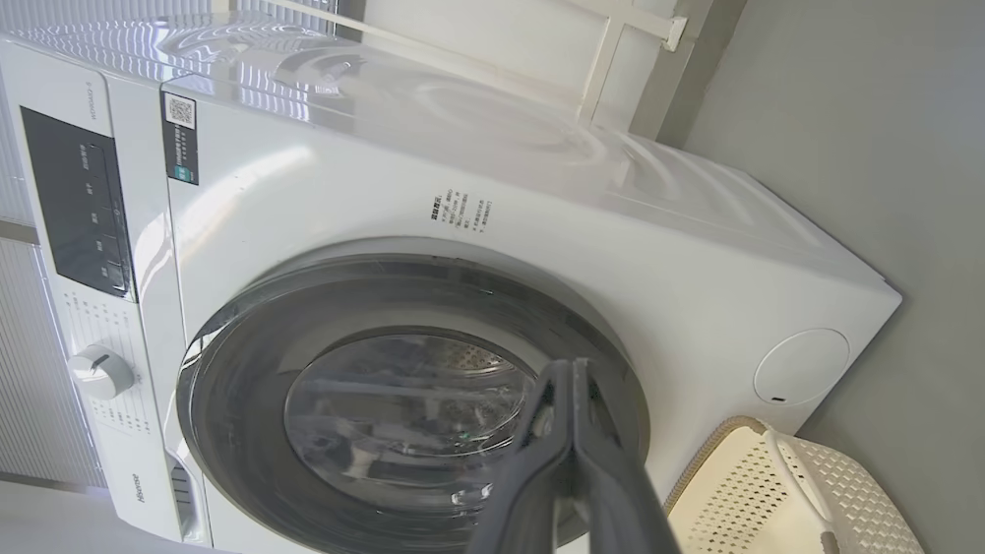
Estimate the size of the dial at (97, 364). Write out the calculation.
Physical size ≈ 5.4 cm
Endpoints: (87, 346), (115, 395)
Apparent size = √((115 − 87)² + (395 − 346)²) = 56 px
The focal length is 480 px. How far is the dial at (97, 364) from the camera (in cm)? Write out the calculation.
Distance = focal length × physical size ÷ apparent size = 480 × 5.4 ÷ 56 = 46.3 cm
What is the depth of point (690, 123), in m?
1.02
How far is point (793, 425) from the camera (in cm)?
55.3
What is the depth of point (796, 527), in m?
0.57
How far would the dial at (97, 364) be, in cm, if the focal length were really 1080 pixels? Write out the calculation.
Distance = focal length × physical size ÷ apparent size = 1080 × 5.4 ÷ 56 = 104.1 cm
